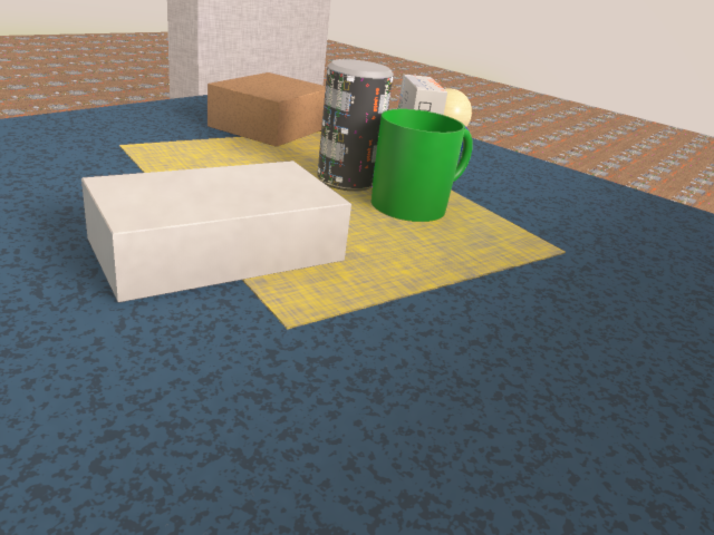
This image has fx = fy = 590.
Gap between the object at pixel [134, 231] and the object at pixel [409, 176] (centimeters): 8.5
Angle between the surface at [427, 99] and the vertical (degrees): 0
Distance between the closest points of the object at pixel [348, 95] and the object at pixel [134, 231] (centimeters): 8.1
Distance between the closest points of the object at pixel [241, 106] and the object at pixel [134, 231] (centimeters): 19.4
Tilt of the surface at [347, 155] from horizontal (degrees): 90
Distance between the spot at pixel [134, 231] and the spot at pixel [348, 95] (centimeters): 27.6
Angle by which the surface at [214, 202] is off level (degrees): 0
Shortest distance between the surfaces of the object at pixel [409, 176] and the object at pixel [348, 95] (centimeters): 0.9
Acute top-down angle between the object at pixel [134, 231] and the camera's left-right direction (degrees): 32
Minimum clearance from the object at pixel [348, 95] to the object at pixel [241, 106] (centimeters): 9.2
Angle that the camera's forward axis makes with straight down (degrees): 62
